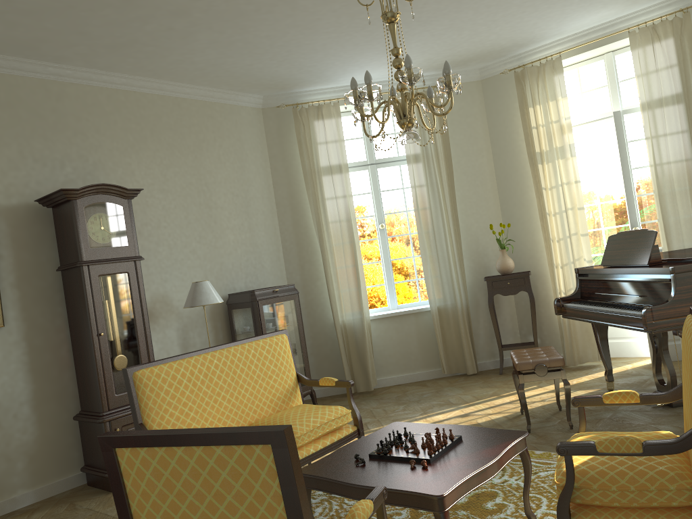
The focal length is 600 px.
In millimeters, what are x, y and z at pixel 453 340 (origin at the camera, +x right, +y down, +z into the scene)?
(1264, 961, 7074)

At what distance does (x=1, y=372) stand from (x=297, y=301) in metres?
2.82

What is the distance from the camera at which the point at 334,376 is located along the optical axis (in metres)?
7.11

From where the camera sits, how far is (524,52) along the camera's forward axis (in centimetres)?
682

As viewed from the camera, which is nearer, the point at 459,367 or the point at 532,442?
the point at 532,442

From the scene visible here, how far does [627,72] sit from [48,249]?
6.09 meters

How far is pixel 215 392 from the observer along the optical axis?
3864mm

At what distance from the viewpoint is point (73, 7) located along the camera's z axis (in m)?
4.27

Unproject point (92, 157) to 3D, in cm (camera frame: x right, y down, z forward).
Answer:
(-231, -93, 547)

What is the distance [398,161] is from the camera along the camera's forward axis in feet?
24.8

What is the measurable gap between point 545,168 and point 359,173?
2209 millimetres

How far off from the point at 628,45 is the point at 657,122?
111 centimetres

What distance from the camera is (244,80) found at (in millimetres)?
6373

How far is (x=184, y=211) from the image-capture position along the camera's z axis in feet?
20.1

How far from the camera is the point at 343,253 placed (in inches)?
274

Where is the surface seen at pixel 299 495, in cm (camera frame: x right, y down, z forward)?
(-13, 64, 162)

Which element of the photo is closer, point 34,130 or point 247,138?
point 34,130

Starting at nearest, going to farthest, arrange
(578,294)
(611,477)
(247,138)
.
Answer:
(611,477)
(578,294)
(247,138)

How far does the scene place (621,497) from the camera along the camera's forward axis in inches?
88.8

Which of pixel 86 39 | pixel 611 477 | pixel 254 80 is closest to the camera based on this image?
pixel 611 477

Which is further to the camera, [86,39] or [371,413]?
[371,413]

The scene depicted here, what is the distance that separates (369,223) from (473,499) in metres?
4.39

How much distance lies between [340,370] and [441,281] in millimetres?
1599
